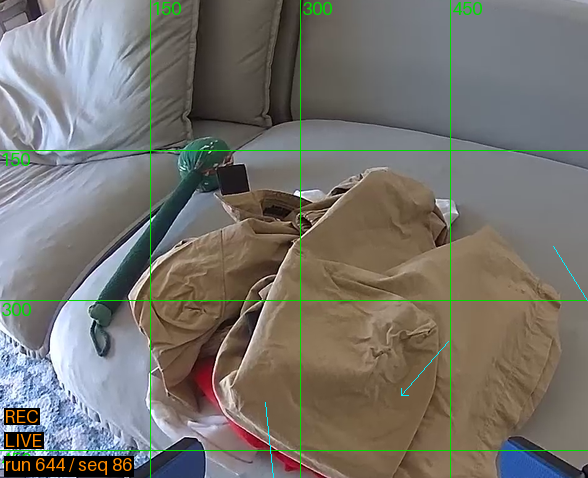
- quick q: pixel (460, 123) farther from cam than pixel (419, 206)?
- Yes
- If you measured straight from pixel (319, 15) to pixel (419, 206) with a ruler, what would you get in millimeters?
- Approx. 614 millimetres
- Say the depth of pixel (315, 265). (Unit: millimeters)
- Approx. 299 millimetres
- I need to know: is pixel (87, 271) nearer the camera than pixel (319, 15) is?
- Yes
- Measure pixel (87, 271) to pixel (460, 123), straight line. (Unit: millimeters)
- Approx. 636 millimetres
